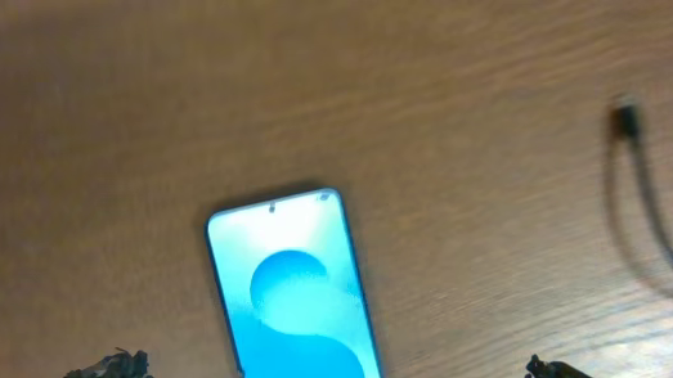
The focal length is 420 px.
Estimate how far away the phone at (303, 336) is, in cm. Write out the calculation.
Real size ≈ 7.4 cm
Edges: (235, 353), (369, 321)
Apparent size = √((369 − 235)² + (353 − 321)²) = 138 px
Depth = focal length × real size ÷ apparent size = 420 × 7.4 ÷ 138 = 22.5 cm
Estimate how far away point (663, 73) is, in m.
0.24
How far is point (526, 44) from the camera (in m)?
0.24
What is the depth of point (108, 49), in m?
0.22
